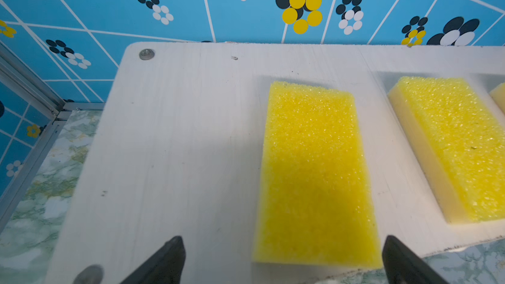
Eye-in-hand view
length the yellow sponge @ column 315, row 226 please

116 mm

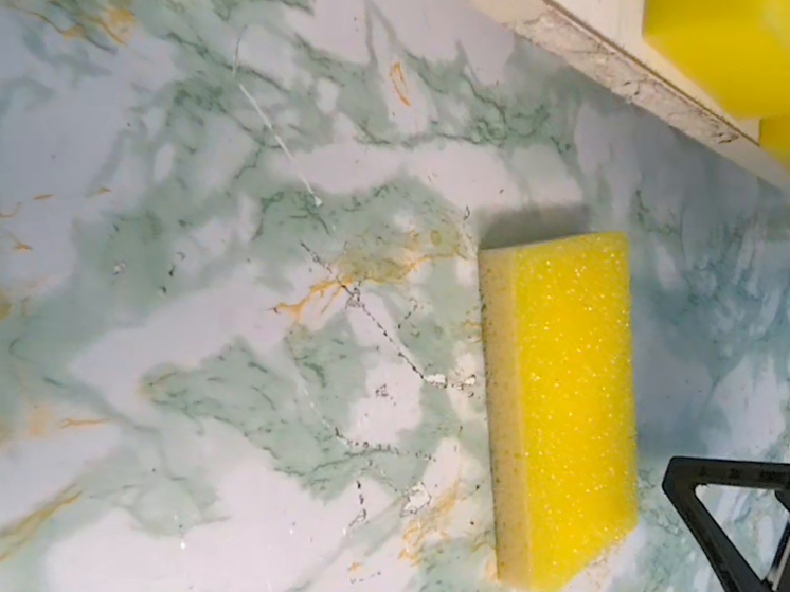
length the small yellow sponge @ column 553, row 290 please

118 mm

